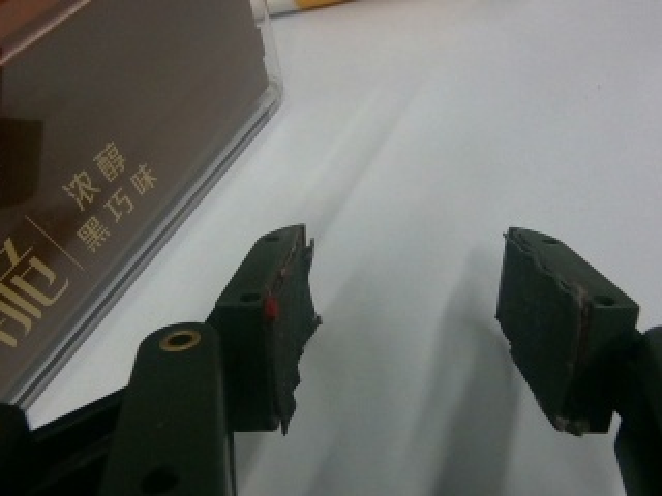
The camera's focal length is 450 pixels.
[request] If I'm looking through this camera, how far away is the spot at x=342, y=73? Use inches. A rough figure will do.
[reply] 7
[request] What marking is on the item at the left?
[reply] It has gold-coloured Chinese characters printed on a dark brown surface.
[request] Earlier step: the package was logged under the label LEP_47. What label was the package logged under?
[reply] LEP_47
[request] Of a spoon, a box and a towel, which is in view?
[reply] Box
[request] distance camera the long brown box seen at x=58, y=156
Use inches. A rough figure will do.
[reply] 4
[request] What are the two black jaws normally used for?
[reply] They are used to grip and pick up objects.
